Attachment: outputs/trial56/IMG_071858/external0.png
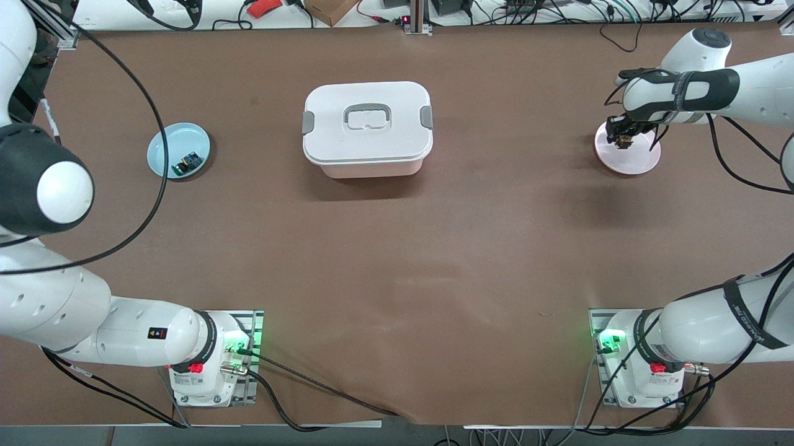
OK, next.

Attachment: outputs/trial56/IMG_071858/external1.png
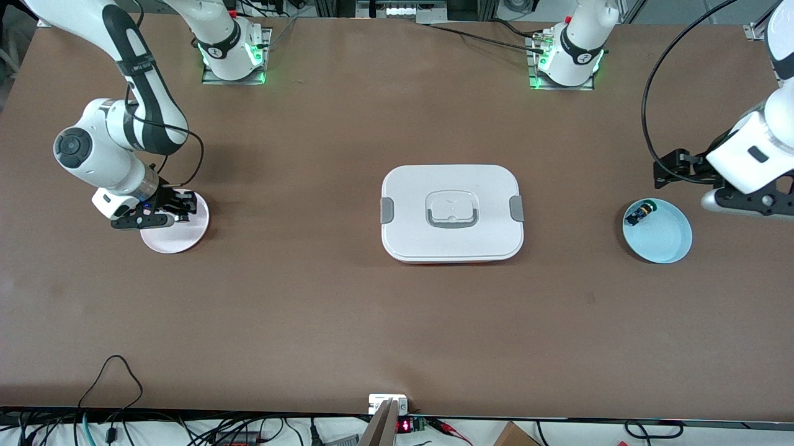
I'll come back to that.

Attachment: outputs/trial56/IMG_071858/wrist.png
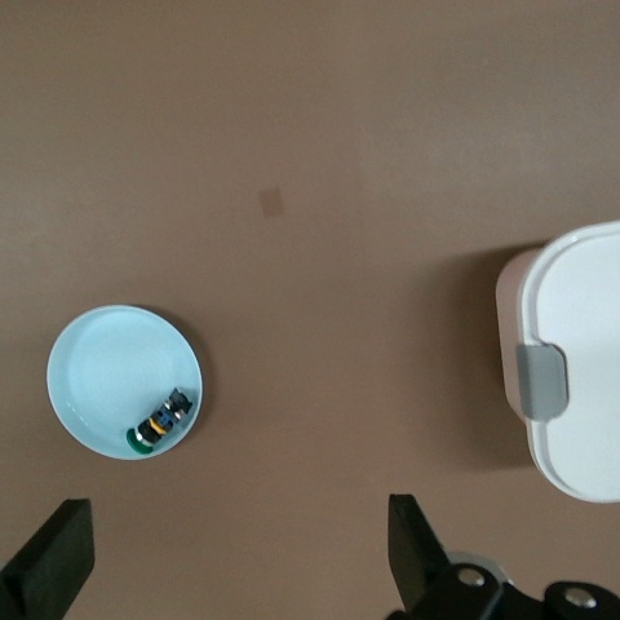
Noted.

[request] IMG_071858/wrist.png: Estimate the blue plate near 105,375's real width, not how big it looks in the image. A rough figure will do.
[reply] about 19cm
